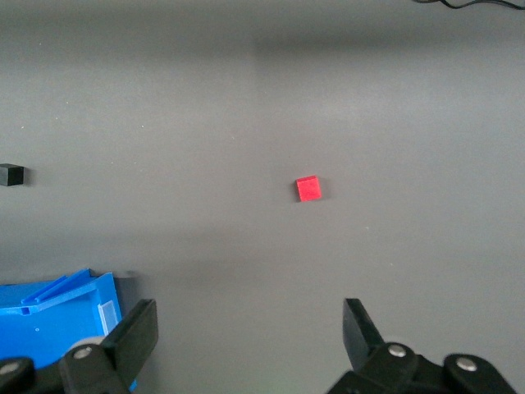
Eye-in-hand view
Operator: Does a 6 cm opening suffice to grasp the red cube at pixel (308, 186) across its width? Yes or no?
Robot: Yes
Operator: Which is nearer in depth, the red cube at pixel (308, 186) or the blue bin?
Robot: red cube
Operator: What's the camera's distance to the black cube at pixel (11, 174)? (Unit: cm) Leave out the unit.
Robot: 59.1
